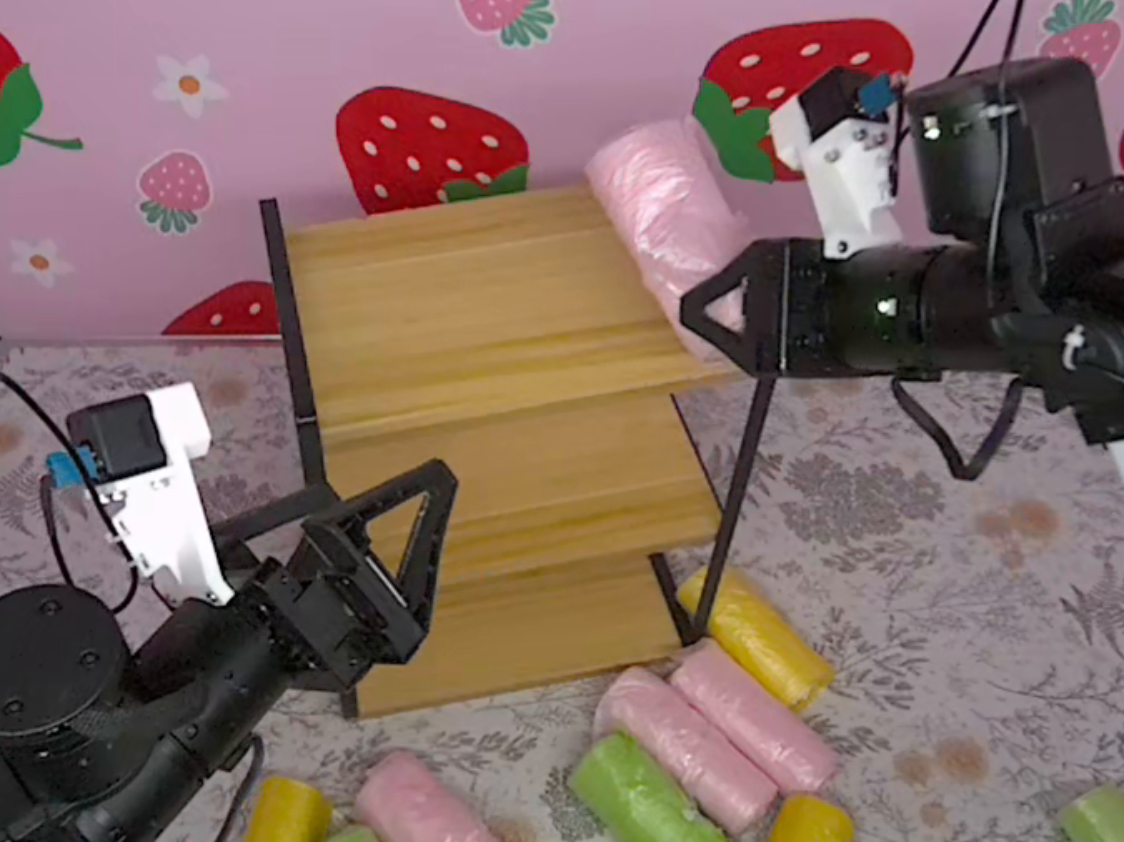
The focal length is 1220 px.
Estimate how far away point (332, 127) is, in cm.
109.0
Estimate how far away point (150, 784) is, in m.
0.46
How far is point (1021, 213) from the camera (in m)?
0.47
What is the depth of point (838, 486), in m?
1.12
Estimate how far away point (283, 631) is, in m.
0.48
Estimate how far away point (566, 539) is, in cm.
87.9
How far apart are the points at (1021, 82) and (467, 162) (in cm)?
71.2
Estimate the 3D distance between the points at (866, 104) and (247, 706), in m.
0.40
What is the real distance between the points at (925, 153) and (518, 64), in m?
0.60
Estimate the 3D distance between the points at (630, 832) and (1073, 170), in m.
0.57
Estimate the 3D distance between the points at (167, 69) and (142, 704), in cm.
75.9
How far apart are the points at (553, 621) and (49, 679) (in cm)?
64.7
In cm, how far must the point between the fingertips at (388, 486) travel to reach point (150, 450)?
12.2
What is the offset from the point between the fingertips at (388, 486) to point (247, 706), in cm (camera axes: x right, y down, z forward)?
-5.0, 8.6, -8.1
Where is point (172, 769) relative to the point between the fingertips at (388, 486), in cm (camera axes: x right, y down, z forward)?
-7.4, 10.5, -10.3
